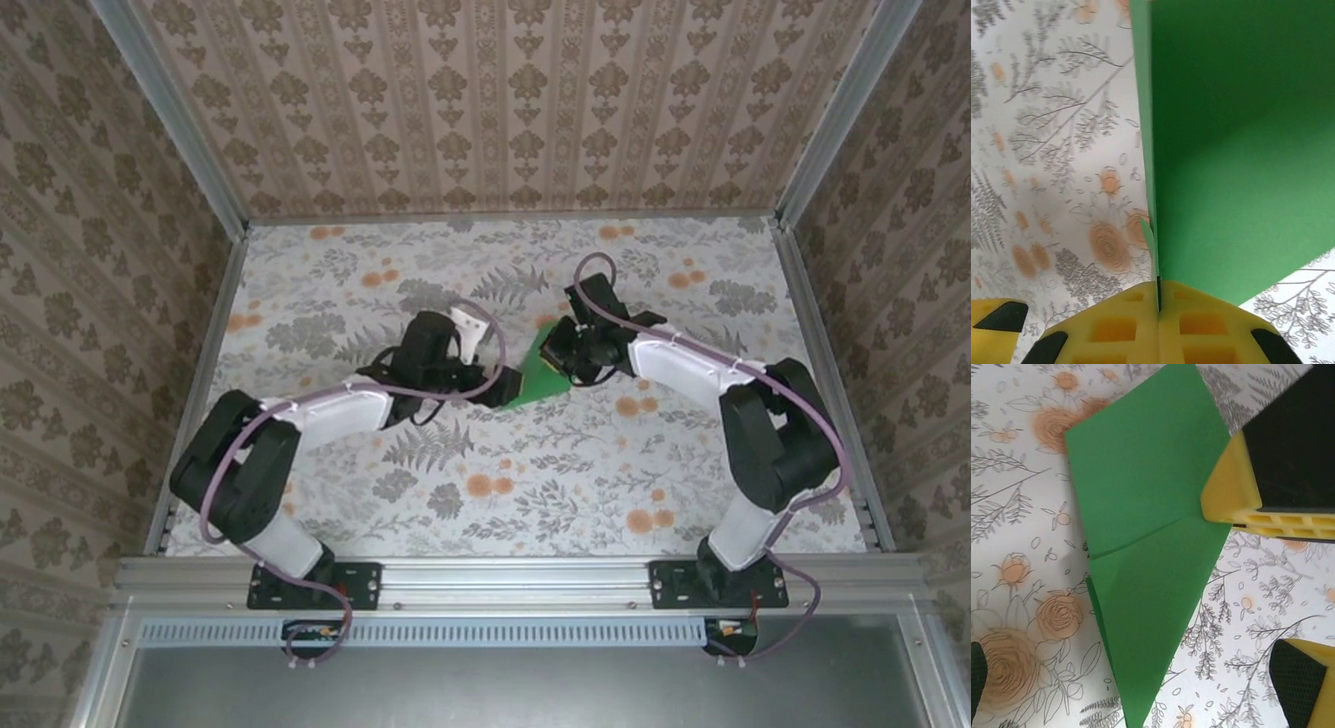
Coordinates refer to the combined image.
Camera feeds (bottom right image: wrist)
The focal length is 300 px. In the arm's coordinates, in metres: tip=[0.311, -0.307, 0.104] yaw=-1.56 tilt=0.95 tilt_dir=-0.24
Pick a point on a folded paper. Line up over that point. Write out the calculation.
Folded paper: pixel (1142, 546)
Spot straight below the gripper: (1077, 671)
Gap right in the picture ≈ 0.025 m
Gap up in the picture ≈ 0.062 m
Picture right, in the arm's axes = (cos(yaw), sin(yaw)) = (cos(-1.56), sin(-1.56)) = (0.011, -1.000)
Picture up, in the arm's axes = (-sin(yaw), cos(yaw)) = (1.000, 0.011)
Move = gap right · picture right + gap up · picture up = 0.025 · (0.011, -1.000) + 0.062 · (1.000, 0.011) = (0.062, -0.024) m
Target = tip + move = (0.311, -0.307) + (0.062, -0.024) = (0.373, -0.331) m
Distance to move = √(0.062² + (-0.024)²) = 0.066 m
Already lined up (within 0.02 m)? 0.066 ≥ 0.02, so no
